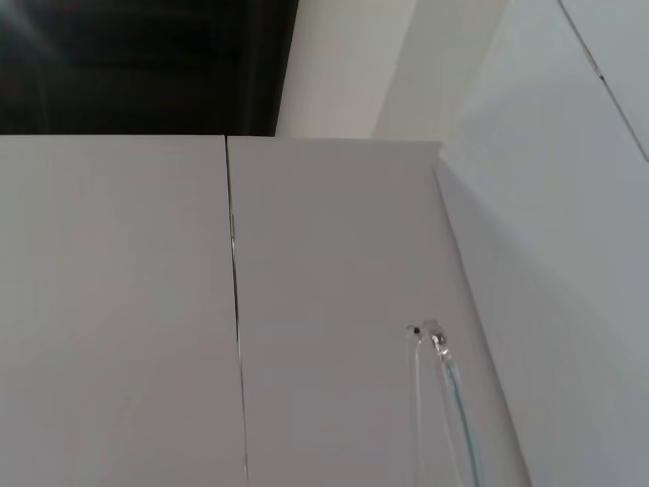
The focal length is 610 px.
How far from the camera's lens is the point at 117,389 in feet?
2.48

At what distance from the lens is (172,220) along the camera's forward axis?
2.817 ft

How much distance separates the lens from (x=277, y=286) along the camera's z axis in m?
0.84

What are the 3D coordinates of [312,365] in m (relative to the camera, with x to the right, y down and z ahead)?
(-0.024, 0.159, 0.806)

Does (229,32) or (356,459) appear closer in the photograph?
(356,459)

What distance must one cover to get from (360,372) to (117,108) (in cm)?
231.3

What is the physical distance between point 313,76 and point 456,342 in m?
1.42

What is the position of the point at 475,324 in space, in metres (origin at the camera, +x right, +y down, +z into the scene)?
(0.203, 0.112, 0.870)

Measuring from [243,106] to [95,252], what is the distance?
2061 millimetres

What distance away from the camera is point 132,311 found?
798 mm

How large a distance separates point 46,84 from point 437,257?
230.0 centimetres

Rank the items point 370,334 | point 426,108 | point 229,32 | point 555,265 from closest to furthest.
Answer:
point 555,265
point 370,334
point 426,108
point 229,32

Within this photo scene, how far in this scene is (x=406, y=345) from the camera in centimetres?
84.0

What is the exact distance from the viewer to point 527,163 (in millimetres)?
728

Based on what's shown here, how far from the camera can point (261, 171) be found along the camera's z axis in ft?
3.00

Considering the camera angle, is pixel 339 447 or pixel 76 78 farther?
pixel 76 78

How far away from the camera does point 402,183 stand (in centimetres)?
95.0

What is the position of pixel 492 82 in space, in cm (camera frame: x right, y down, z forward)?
(20.7, -20.9, 79.3)

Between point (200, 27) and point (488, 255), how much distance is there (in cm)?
197.3

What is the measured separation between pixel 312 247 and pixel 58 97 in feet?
7.33

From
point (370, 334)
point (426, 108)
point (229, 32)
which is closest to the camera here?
point (370, 334)

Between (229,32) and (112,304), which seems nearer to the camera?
(112,304)

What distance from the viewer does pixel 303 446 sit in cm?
76.4
